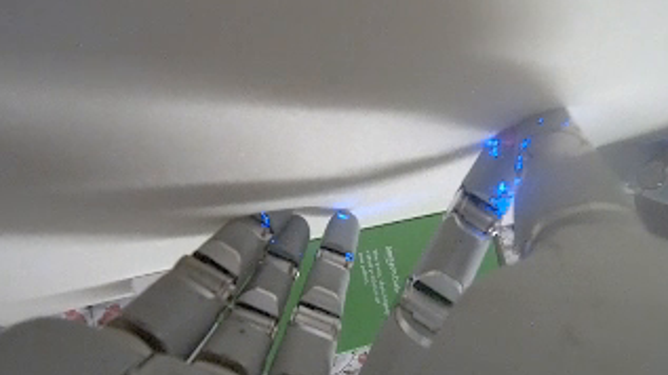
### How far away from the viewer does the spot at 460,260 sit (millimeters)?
129

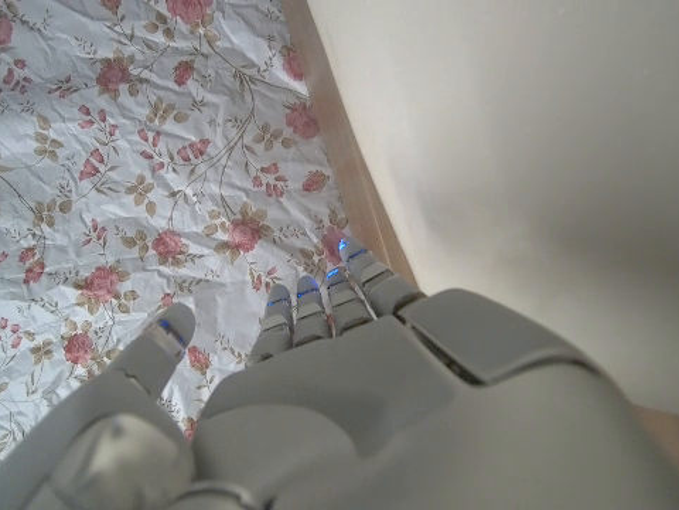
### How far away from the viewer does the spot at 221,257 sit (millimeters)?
500

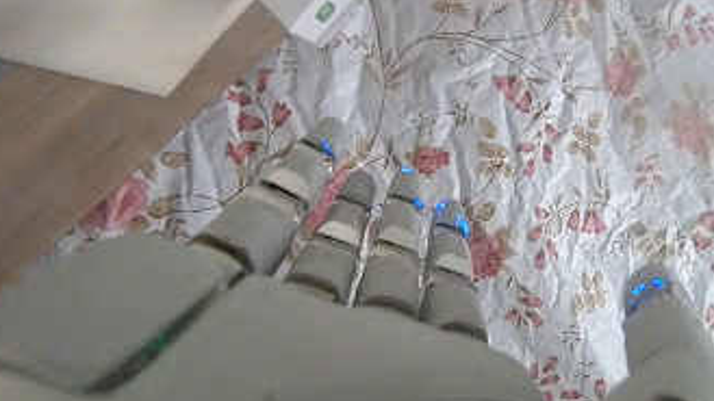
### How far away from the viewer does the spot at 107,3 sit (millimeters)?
251

